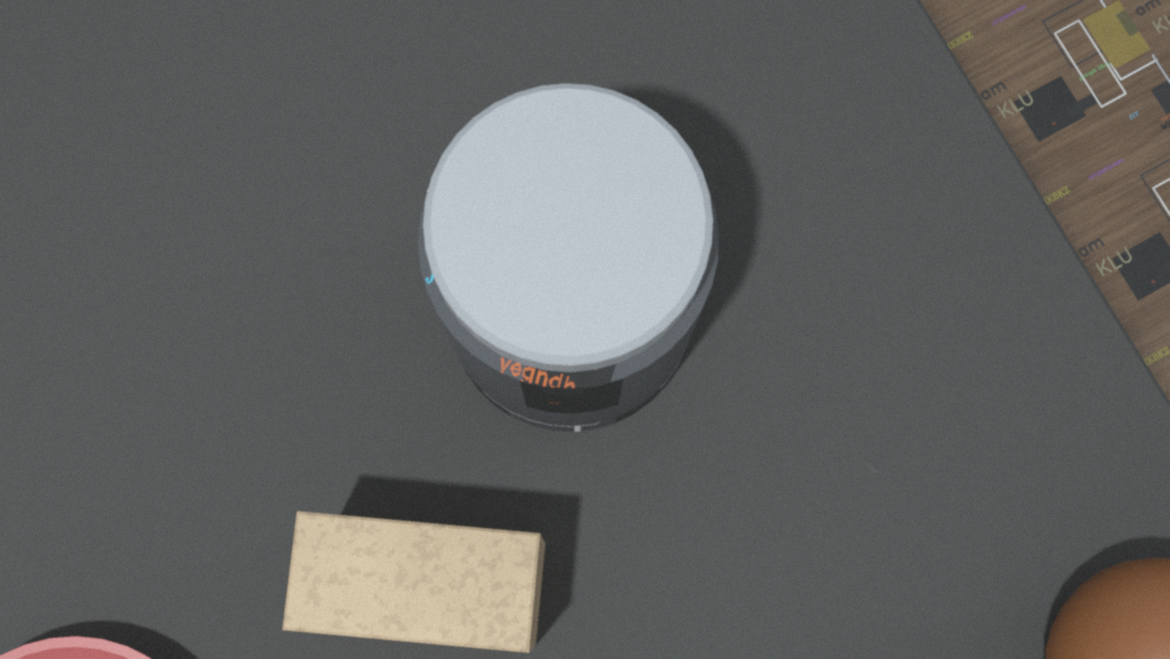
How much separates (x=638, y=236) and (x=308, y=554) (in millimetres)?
130

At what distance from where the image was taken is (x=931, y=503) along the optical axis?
497 mm

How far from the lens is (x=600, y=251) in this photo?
0.380 m

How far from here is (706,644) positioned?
48.9cm

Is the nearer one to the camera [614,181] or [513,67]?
[614,181]

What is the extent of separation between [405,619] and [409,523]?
26 millimetres

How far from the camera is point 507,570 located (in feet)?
1.390

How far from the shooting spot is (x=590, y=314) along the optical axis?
1.239 feet

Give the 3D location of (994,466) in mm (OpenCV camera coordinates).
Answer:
(132, 44, 499)

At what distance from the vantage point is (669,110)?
0.520 meters

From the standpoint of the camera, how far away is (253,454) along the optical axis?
499 mm

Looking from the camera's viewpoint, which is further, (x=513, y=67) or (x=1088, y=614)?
(x=513, y=67)

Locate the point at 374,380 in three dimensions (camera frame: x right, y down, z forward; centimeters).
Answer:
(-6.8, 1.7, 50.3)

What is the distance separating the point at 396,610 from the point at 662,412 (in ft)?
0.398

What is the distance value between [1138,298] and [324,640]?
96.4 cm

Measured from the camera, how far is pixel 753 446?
19.69 inches

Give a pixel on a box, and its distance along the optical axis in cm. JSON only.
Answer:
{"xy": [414, 582], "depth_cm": 42.3}

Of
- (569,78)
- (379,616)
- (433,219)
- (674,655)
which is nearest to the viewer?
(433,219)
